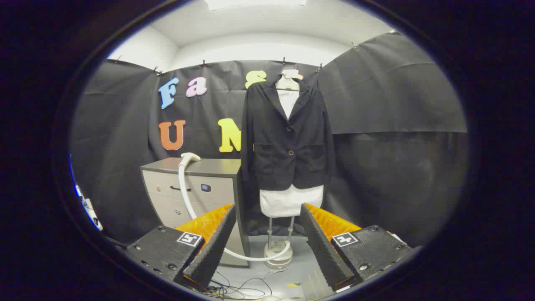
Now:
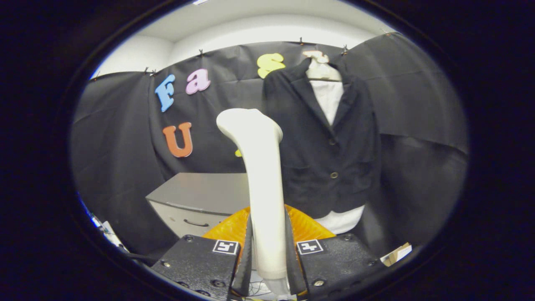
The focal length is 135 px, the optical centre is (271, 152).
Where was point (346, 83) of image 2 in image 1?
[301, 91]
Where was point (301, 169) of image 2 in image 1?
[266, 145]
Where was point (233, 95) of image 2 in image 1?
[223, 102]
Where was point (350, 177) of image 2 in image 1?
[304, 155]
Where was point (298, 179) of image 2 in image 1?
[264, 153]
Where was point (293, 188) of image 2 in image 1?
[260, 160]
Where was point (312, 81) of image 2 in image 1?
[278, 90]
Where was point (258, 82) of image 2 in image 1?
[243, 92]
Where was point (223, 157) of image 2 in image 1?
[208, 152]
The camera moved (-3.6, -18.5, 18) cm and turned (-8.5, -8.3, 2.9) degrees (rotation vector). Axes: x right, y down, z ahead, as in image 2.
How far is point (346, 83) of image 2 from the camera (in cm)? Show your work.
Same point in image 1: (301, 91)
Lens distortion: too large to triangulate
Depth: about 35.9 cm
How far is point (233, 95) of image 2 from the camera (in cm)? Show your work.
Same point in image 1: (223, 102)
Lens distortion: too large to triangulate
Depth: about 80.3 cm
